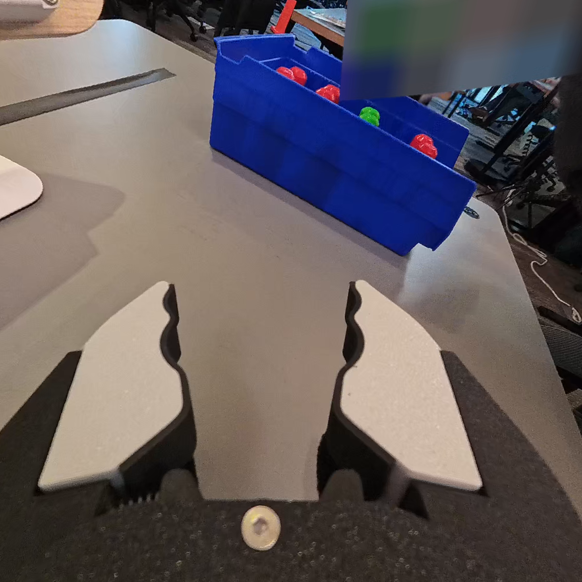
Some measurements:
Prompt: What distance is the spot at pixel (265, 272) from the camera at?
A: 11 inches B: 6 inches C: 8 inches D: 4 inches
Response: A

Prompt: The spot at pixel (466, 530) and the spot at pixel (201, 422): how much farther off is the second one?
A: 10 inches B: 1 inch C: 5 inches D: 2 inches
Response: C

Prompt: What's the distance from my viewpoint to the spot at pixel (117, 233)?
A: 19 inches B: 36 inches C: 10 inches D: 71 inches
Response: C

